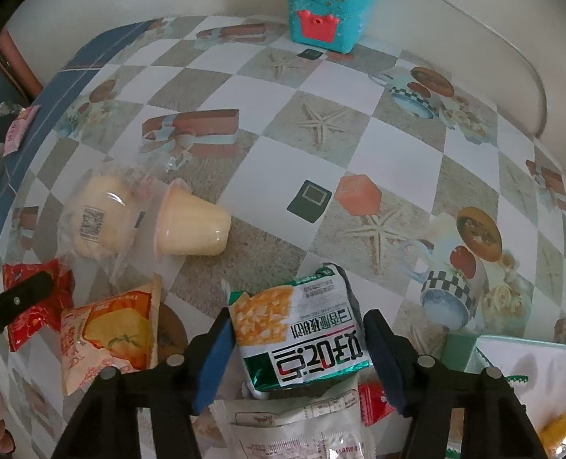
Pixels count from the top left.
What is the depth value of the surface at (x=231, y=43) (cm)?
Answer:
About 22cm
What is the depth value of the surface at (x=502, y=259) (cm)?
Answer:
About 14cm
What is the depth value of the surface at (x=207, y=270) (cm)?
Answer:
About 14cm
